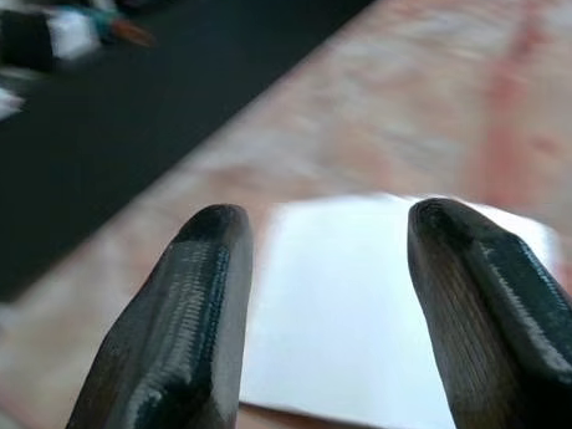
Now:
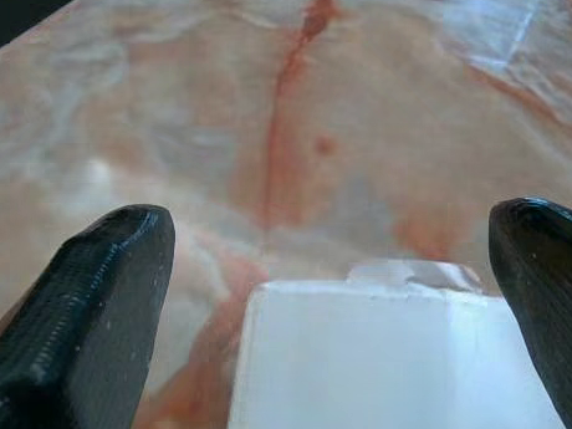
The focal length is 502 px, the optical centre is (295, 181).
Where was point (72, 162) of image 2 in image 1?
[331, 163]
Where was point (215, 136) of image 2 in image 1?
[441, 141]
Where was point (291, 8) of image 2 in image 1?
[495, 40]
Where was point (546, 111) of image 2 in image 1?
out of view
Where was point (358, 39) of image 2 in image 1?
[566, 57]
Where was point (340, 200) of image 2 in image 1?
[563, 185]
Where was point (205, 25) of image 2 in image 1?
[420, 61]
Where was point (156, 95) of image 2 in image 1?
[387, 115]
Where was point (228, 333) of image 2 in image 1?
hidden
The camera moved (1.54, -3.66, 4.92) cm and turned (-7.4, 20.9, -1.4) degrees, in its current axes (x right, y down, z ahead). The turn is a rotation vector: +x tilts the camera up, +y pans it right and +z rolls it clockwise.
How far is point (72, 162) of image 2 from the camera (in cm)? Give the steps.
In image 1: (331, 163)
Lens distortion: small
Corrected for the turn = (331, 163) rotated by (7.4, -20.9, 1.4) degrees = (144, 93)
Parallax in x = 144 - 72 = 72 px
Pixels from centre = 144 - 295 = -151 px
Depth = (focal length · move right - pixels from centre · move ahead) / parallax = (502 · 1.54 - (-151) · 4.92) / 72 = (773.08 - (-742.92)) / 72 = 1516 / 72 = 21.1 cm
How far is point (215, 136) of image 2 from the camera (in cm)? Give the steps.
In image 1: (441, 141)
Lens distortion: small
Corrected for the turn = (441, 141) rotated by (7.4, -20.9, 1.4) degrees = (256, 78)
Parallax in y = 78 - 136 = -58 px
Pixels from centre = 78 - 181 = -103 px
Depth = (focal length · move down - pixels from centre · move ahead) / parallax = (502 · (-3.66) - (-103) · 4.92) / (-58) = (-1837.32 - (-506.76)) / (-58) = -1330.56 / (-58) = 22.9 cm
